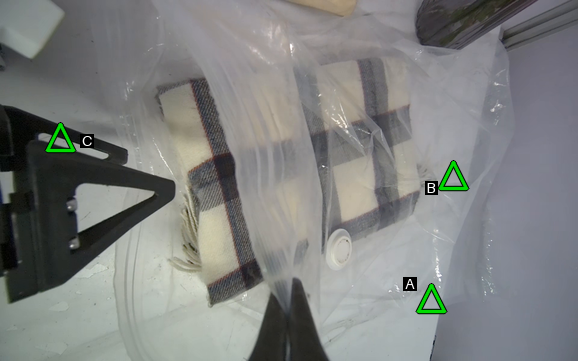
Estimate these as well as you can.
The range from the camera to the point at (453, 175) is 41.8 cm.
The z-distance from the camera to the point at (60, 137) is 17.3 cm.
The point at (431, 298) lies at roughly 43.3 cm from the camera.
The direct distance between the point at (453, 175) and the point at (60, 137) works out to 59.4 cm.
